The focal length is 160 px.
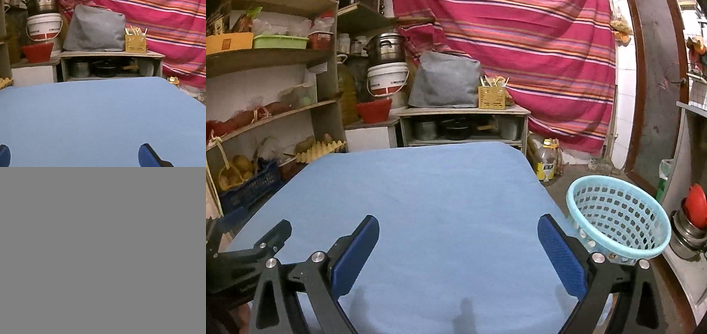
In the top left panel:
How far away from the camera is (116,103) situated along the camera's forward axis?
446 millimetres

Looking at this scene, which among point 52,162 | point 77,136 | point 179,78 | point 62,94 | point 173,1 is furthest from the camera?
point 179,78

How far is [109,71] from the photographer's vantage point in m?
1.20

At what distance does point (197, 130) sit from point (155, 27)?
1.33m

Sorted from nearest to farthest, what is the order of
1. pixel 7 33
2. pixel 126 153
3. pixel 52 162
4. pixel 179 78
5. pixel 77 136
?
pixel 52 162 < pixel 126 153 < pixel 77 136 < pixel 7 33 < pixel 179 78

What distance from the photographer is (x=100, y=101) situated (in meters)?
0.46

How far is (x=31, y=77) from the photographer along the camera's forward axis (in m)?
0.99

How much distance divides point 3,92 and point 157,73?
1.05m

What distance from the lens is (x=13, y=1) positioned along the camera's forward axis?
1.11 meters

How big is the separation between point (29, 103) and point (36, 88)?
128 millimetres

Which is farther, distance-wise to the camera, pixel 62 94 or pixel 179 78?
pixel 179 78

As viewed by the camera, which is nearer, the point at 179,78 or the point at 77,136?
the point at 77,136

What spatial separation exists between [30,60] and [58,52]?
0.31 m

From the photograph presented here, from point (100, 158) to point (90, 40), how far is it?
1.04 meters

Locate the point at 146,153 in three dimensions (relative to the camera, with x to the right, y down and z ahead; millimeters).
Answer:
(31, 46, 96)

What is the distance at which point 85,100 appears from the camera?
1.530ft

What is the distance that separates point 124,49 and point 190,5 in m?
1.04

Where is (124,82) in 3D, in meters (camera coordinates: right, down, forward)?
(0.086, -0.003, 0.618)

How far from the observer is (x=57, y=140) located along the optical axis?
0.28 m

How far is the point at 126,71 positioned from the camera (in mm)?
1267

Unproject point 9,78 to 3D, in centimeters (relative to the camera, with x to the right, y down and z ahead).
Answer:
(-63.2, -4.6, 93.3)

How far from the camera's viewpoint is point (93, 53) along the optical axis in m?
1.10
